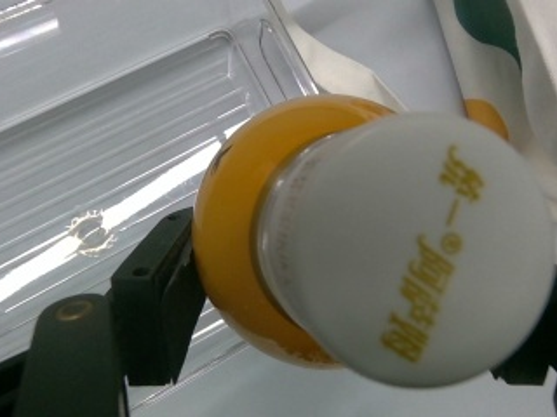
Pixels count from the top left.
More than 30 cm between the camera and point (98, 132)? nope
Does the camera see point (155, 379) from a shorter distance than point (93, 35)? yep
How far off is point (98, 132) from point (460, 52)? In cm, please. around 23.2 cm
What's the 3D distance point (155, 379) to point (512, 58)? In cm, please. around 26.5 cm
Need depth of point (53, 181) from the camera. In cm, please. around 21.7 cm
